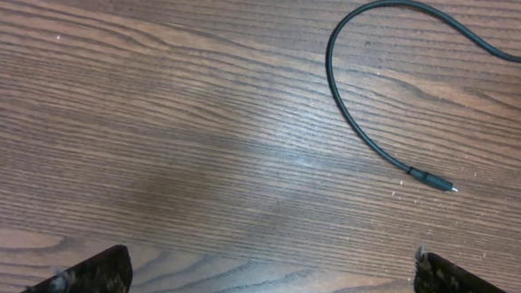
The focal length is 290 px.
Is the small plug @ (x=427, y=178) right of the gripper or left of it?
Right.

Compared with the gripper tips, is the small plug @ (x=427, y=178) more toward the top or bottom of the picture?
Top.

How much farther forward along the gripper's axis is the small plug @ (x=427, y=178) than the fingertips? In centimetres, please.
12.9cm.

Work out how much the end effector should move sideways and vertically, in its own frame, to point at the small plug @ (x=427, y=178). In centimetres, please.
Right: 11.8cm, then down: 4.0cm.

